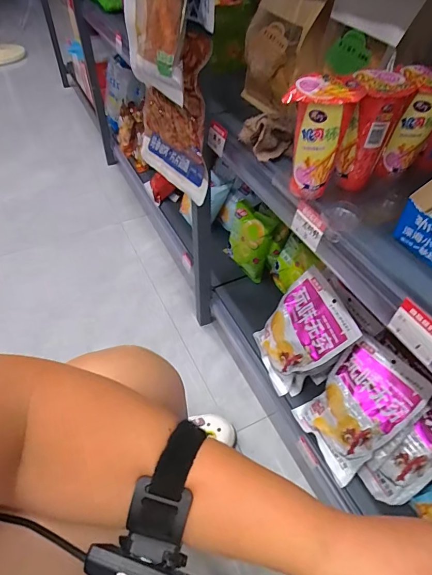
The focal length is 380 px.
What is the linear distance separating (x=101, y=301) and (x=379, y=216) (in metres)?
0.86

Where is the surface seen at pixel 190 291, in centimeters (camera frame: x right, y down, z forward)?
(-7.1, 1.2, 104.6)

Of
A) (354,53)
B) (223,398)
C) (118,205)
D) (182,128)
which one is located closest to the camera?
(354,53)

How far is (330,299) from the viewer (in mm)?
673

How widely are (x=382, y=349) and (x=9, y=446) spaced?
583 millimetres

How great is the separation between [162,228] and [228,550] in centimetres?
118.3

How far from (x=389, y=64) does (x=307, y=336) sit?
426mm

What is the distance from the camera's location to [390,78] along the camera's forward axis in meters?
0.39

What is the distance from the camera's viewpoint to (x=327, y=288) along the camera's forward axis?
681mm

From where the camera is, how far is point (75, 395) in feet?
0.83

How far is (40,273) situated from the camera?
1182 millimetres

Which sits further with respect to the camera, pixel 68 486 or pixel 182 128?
pixel 182 128

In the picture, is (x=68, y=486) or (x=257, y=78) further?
(x=257, y=78)

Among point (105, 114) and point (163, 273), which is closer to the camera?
point (163, 273)

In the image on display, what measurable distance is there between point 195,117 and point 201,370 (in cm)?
57.7

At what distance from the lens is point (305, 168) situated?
403 mm

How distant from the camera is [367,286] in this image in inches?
16.21

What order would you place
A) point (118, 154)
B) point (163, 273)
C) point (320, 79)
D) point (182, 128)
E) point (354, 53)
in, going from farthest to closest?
point (118, 154) > point (163, 273) > point (182, 128) > point (354, 53) > point (320, 79)

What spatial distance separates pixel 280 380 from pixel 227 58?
24.07 inches

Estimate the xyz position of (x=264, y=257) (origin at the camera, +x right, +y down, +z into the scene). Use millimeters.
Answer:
(117, -71, 909)

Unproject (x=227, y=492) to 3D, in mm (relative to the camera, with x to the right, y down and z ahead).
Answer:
(7, 126, 232)

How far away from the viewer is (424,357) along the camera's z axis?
33.9 cm

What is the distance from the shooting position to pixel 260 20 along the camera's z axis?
559 mm
